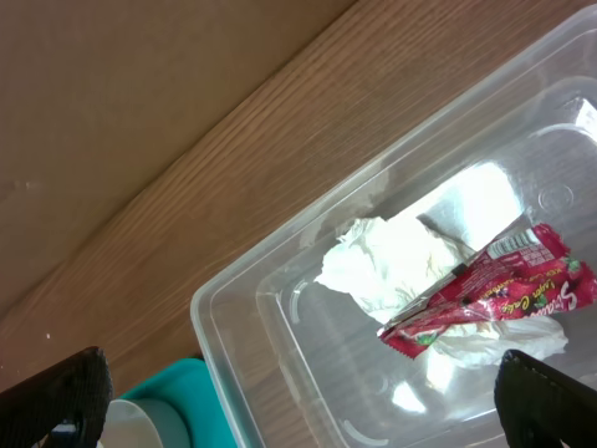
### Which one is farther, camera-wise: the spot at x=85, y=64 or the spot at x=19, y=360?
The spot at x=19, y=360.

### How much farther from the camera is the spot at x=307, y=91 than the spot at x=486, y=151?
8.5 cm.

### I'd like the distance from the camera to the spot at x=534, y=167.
28.3 cm.

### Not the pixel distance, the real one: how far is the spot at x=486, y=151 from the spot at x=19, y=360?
69.1 cm.

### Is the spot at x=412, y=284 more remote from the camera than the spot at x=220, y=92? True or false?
False.

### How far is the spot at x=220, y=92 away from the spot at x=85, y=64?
12.7 cm.

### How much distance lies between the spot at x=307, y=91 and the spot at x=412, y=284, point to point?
20.8 cm.

